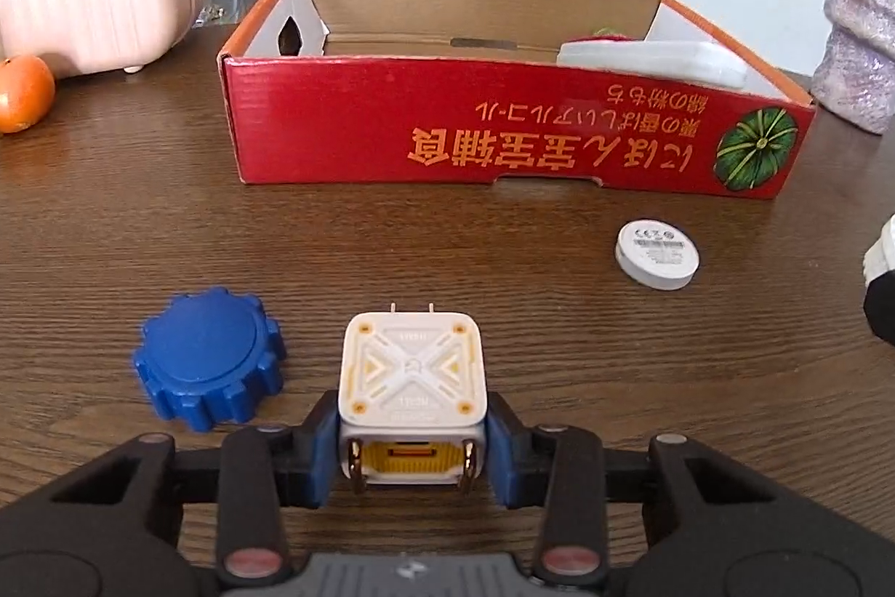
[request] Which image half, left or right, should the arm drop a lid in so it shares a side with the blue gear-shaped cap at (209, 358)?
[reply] Left
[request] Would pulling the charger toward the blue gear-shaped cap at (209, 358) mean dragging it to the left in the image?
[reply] Yes
